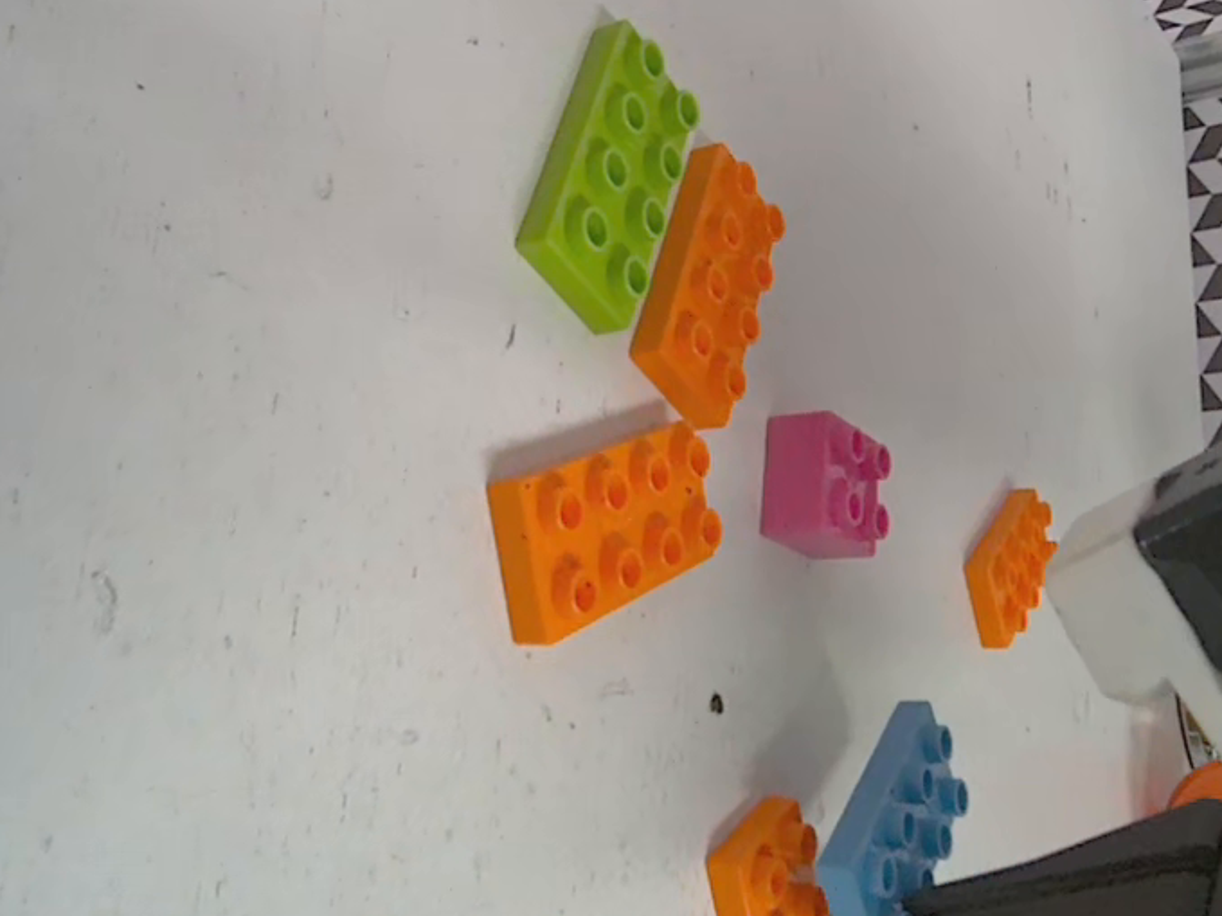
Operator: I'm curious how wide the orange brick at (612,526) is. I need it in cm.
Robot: Roughly 3.0 centimeters
